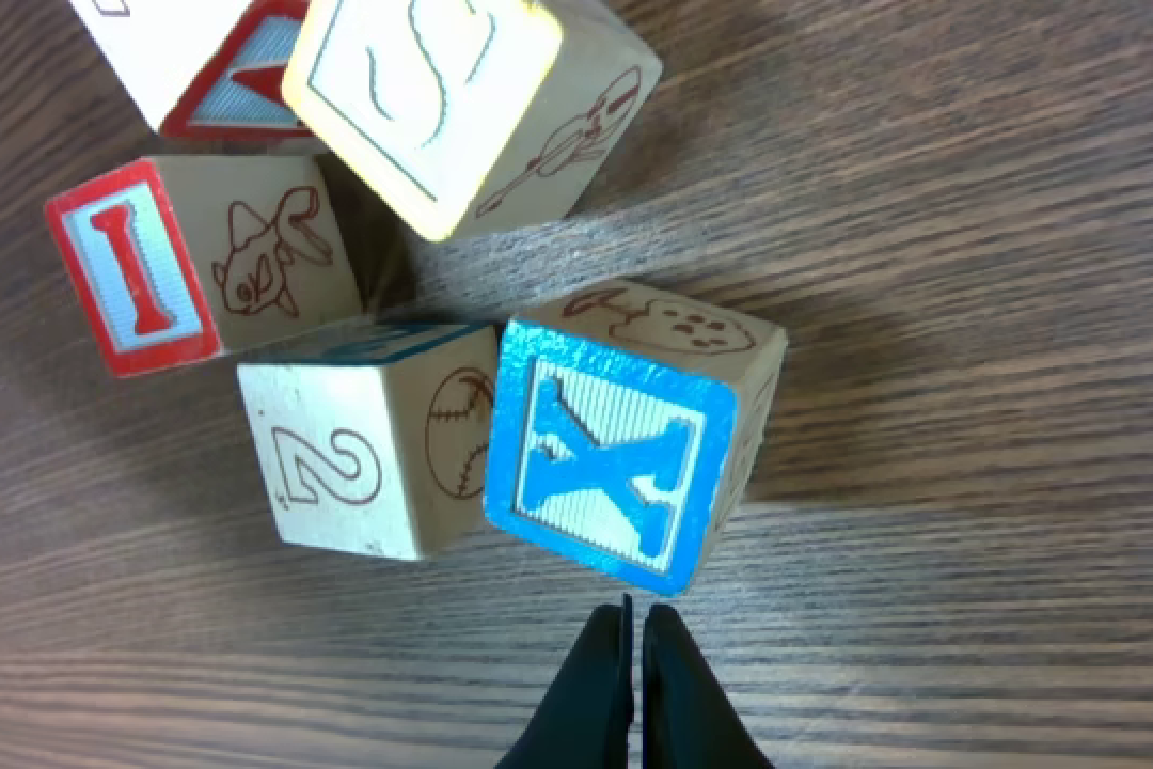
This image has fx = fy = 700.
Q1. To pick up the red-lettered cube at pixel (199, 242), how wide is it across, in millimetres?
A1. 29

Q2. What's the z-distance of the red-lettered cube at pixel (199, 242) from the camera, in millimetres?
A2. 101

